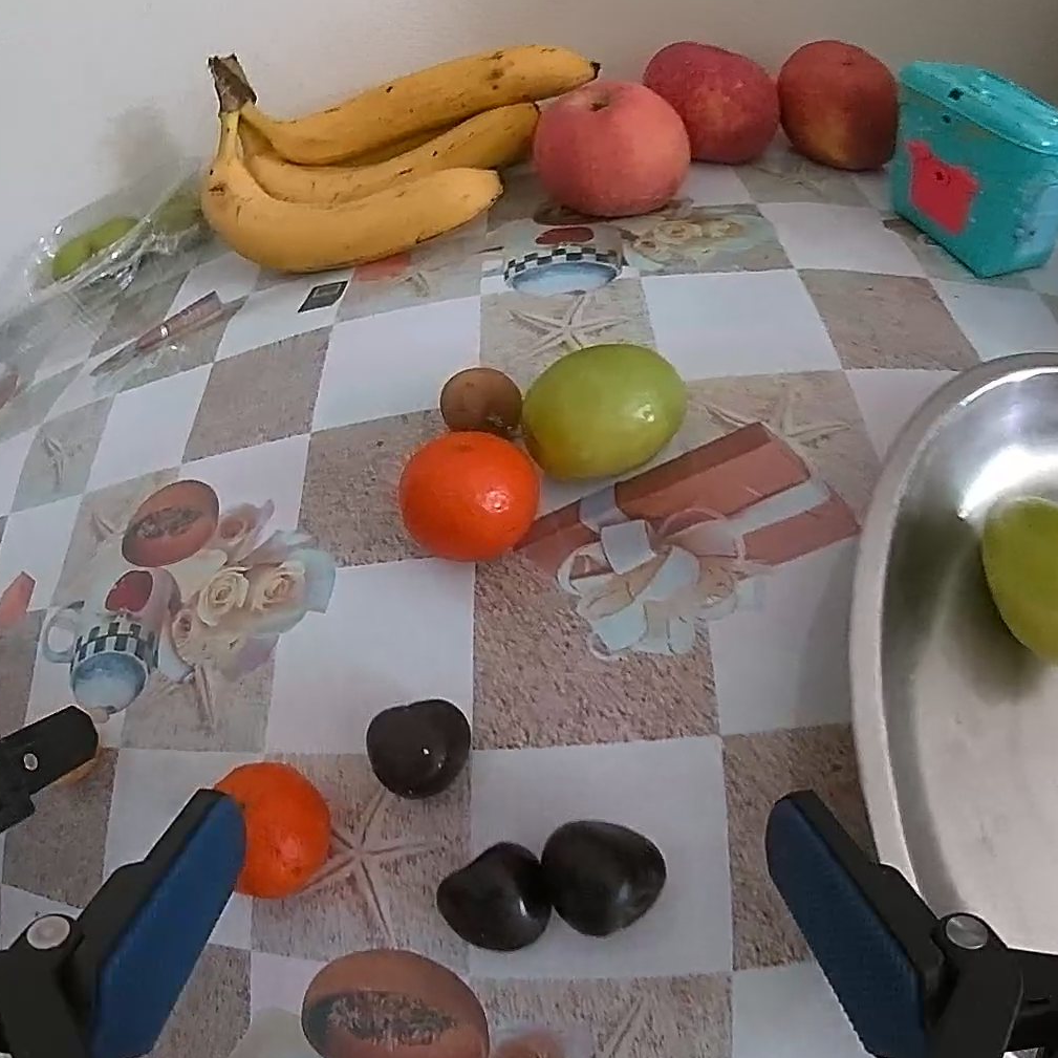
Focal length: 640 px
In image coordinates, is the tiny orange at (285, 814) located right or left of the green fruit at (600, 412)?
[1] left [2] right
1
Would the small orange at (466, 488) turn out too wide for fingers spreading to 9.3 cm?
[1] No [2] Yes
1
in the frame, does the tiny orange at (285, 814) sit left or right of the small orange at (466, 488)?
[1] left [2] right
1
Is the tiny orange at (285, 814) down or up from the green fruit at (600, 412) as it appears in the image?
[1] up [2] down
2
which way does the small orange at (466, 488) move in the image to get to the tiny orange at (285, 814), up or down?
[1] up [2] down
2
